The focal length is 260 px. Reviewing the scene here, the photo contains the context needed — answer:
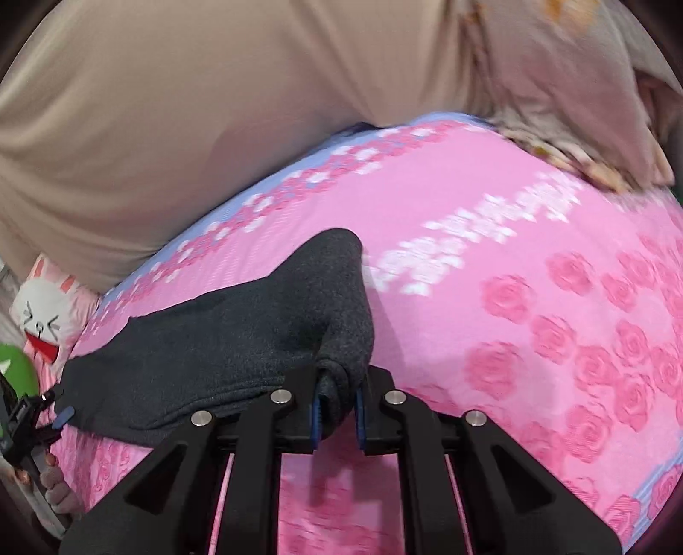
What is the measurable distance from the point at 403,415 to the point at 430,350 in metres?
0.075

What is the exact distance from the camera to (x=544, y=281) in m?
0.130

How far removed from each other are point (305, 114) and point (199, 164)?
229 mm

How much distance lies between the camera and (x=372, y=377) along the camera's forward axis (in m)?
0.094

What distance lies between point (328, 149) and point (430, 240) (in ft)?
1.193

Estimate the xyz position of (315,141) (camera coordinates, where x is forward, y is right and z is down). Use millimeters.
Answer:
(501, -50, -290)

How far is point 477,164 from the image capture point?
0.825ft

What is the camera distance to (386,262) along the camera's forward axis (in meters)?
0.203

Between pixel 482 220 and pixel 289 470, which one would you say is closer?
pixel 289 470

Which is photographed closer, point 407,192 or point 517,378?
point 517,378

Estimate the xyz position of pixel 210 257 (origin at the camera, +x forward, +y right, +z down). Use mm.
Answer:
(375, -201, -33)

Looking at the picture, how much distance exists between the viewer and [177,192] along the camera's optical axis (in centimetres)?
45.5

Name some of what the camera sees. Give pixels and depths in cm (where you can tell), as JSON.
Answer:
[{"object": "pants", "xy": [239, 341]}, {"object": "sheet", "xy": [512, 256], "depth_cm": 15.5}]

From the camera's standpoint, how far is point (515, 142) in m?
0.284

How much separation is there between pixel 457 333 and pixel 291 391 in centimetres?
10.1

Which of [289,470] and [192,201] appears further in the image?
[192,201]

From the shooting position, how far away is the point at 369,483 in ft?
0.319

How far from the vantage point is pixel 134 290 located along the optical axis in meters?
0.487
